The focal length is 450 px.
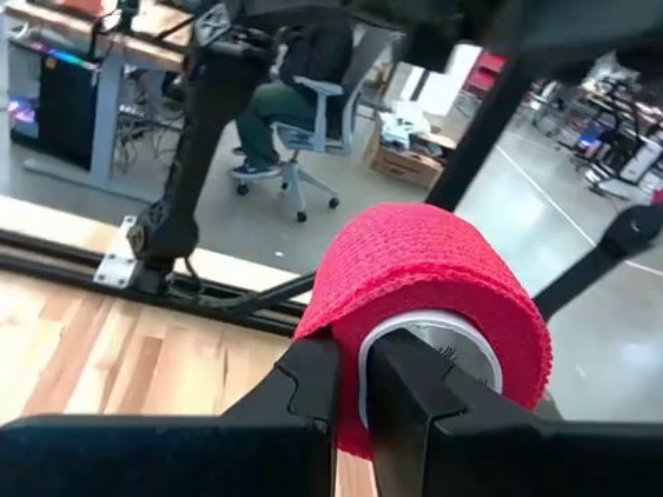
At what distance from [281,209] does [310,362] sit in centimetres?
266.1

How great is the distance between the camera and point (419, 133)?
362.9cm

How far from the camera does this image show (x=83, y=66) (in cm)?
191.0

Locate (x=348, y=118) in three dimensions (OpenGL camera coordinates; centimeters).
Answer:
(8.9, 71.5, -246.5)

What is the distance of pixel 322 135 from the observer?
8.273 ft

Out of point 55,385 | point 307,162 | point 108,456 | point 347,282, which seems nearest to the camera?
point 108,456

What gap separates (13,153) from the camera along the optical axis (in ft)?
6.88

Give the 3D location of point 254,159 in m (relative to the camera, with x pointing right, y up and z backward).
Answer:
(-0.491, 0.565, -2.815)

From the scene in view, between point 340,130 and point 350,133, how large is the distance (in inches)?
2.75

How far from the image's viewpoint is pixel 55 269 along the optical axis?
0.65m

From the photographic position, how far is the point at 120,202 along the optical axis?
2.14 m

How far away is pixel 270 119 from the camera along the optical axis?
99.56 inches

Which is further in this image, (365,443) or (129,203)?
(129,203)

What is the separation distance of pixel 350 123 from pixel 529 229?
213.3 cm

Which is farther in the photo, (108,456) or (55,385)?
(55,385)

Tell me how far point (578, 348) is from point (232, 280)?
101.76 inches

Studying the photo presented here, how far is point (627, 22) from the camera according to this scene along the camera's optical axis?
5.18 inches
